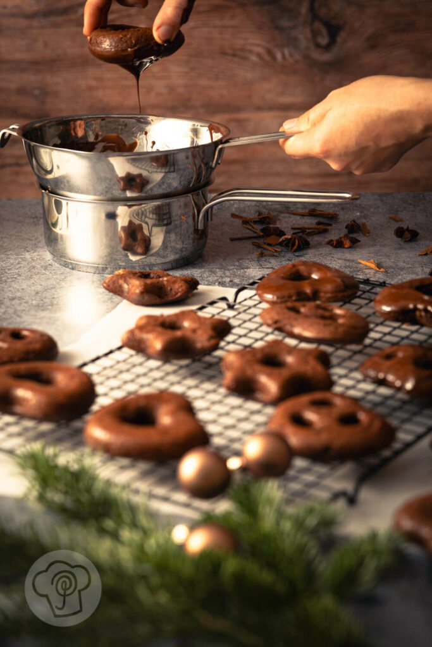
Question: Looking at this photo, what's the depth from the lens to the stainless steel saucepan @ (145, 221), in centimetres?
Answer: The depth is 87.2 cm.

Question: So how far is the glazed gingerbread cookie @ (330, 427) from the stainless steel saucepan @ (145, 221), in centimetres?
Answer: It comes to 33.0 cm.

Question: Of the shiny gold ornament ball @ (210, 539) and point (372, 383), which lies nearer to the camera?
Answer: The shiny gold ornament ball @ (210, 539) sits closer.

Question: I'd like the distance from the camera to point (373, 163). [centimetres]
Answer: 93.3 cm.

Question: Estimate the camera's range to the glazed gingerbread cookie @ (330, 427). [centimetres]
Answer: About 61.6 cm from the camera.

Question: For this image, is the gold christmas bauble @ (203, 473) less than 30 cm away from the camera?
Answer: Nope

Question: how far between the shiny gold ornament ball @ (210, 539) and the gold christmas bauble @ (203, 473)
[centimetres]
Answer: Looks like 5.1 cm.

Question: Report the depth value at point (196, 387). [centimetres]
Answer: Roughly 69.5 cm from the viewpoint.

